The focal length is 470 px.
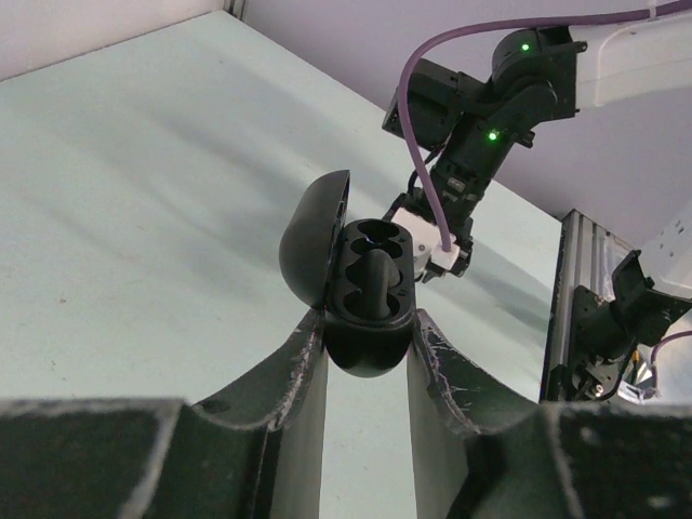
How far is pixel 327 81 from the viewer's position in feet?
2.633

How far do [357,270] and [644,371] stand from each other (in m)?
0.648

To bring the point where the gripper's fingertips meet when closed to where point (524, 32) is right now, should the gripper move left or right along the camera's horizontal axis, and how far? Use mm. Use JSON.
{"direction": "right", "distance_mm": 137}

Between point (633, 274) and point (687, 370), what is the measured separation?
268 millimetres

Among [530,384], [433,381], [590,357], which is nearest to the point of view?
[433,381]

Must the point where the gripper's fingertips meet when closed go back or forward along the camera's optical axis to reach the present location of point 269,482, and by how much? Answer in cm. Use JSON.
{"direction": "back", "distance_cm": 9.2}

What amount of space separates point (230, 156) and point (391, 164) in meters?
0.247

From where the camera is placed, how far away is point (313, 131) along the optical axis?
2.283 feet

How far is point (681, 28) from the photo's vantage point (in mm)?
328

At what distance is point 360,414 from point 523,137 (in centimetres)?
29.1

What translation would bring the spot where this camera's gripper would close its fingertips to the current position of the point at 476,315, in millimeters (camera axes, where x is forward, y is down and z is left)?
(427, 51, -156)

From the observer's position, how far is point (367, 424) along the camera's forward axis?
43.2 centimetres

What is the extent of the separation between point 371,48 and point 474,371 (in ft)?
2.720

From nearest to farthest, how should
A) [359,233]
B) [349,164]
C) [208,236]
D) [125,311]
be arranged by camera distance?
1. [359,233]
2. [125,311]
3. [208,236]
4. [349,164]

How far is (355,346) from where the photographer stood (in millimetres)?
119

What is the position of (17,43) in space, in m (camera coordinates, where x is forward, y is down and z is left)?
(0.538, -0.240, 0.363)

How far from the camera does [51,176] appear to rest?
0.482 metres

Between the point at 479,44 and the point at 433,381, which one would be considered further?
the point at 479,44

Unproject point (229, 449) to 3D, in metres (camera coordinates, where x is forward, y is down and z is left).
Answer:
(0.047, 0.019, 0.011)

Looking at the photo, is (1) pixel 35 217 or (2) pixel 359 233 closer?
(2) pixel 359 233

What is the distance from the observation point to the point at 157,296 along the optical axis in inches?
17.32

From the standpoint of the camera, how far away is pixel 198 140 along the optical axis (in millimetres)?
593

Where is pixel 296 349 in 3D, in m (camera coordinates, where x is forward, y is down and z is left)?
(0.108, 0.021, 0.011)

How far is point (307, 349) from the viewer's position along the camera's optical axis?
0.108 m

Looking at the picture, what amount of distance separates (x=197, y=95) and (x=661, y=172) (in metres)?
0.740

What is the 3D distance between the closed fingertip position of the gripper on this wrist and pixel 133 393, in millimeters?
304

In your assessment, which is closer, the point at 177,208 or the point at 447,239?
the point at 447,239
